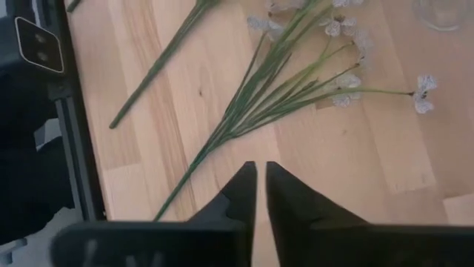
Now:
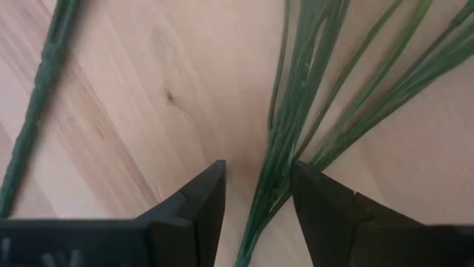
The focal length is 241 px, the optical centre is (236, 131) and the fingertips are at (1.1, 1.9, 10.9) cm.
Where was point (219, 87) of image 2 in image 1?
[222, 94]
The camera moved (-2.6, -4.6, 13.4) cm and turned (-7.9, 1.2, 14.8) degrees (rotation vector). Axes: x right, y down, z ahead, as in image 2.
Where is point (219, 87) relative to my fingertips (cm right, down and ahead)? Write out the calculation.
Same point in image 1: (222, 94)
Lens distortion: small
Corrected for the turn = (222, 94) rotated by (7.9, -1.2, -14.8) degrees = (203, 65)
Parallax in y = 65 - 87 = -22 px
Pixels from centre = 65 - 131 = -66 px
Depth = (focal length * move down - pixels from centre * move ahead) / parallax = (241 * (-4.6) - (-66) * 13.4) / (-22) = (-1108.6 - (-884.4)) / (-22) = -224.2 / (-22) = 10.2 cm
Right of the camera = (x - centre x) * depth / focal length = (219 - 236) * 10.2 / 241 = -0.7 cm
Down from the camera = (y - centre y) * depth / focal length = (87 - 131) * 10.2 / 241 = -1.9 cm
From the fingertips = (right, down, depth) - fingertips = (-0.7, -1.9, 10.2) - (1.1, 1.9, 10.9) = (-1.8, -3.8, -0.7) cm
Between the fingers? no
